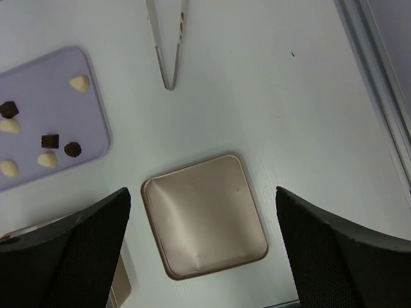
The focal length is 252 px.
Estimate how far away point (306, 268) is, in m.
0.102
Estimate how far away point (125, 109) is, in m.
0.456
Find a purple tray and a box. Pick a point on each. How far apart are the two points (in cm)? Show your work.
Purple tray: at (59, 109), depth ~ 47.4 cm
Box: at (122, 282), depth ~ 43.9 cm
Offset across the image ~ 33.9 cm
Depth offset = 47.4 - 43.9 = 3.5 cm
Distance = sqrt(offset across the image**2 + depth offset**2) = sqrt(33.9**2 + 3.5**2) = 34.1 cm
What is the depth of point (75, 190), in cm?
47.4
